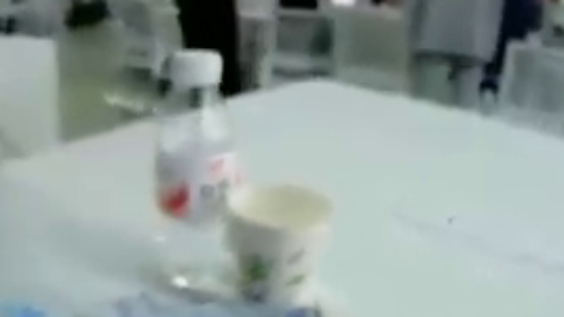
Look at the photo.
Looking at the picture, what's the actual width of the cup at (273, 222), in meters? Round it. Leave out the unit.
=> 0.06
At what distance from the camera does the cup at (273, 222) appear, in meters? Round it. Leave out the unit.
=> 0.29
